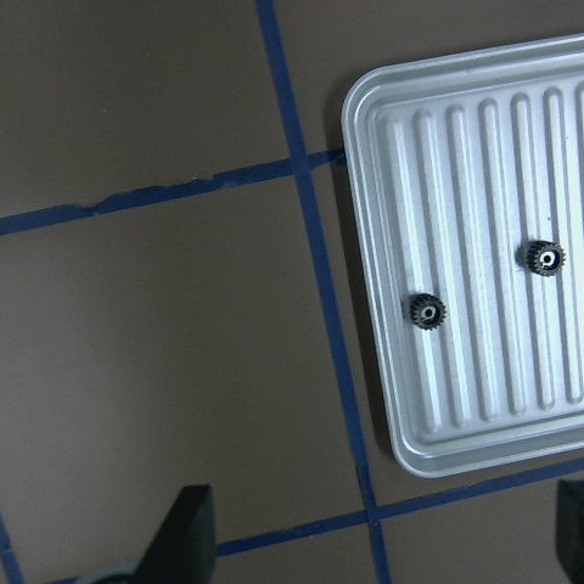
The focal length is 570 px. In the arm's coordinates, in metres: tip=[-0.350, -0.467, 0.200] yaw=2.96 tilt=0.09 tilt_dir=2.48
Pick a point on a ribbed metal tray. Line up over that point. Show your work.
Ribbed metal tray: at (484, 152)
Spot straight below the gripper: (332, 334)
Gap right in the image ≈ 0.096 m
Gap up in the image ≈ 0.111 m
Image right, in the arm's axes = (cos(yaw), sin(yaw)) = (cos(2.96), sin(2.96)) = (-0.984, 0.181)
Image up, in the arm's axes = (-sin(yaw), cos(yaw)) = (-0.181, -0.984)
Move = gap right × image right + gap up × image up = 0.096 × (-0.984, 0.181) + 0.111 × (-0.181, -0.984) = (-0.115, -0.092) m
Target = tip + move = (-0.350, -0.467) + (-0.115, -0.092) = (-0.465, -0.559) m
Distance to move = √((-0.115)² + (-0.092)²) = 0.147 m
Lined up before the move (within 0.02 m)? 0.147 ≥ 0.02, so no
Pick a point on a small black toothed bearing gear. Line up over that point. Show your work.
Small black toothed bearing gear: at (546, 256)
Spot straight below the gripper: (332, 334)
Gap right in the image ≈ 0.138 m
Gap up in the image ≈ 0.046 m
Image right, in the arm's axes = (cos(yaw), sin(yaw)) = (cos(2.96), sin(2.96)) = (-0.984, 0.181)
Image up, in the arm's axes = (-sin(yaw), cos(yaw)) = (-0.181, -0.984)
Move = gap right × image right + gap up × image up = 0.138 × (-0.984, 0.181) + 0.046 × (-0.181, -0.984) = (-0.144, -0.020) m
Target = tip + move = (-0.350, -0.467) + (-0.144, -0.020) = (-0.494, -0.487) m
Distance to move = √((-0.144)² + (-0.020)²) = 0.145 m
Lined up before the move (within 0.02 m)? 0.145 ≥ 0.02, so no
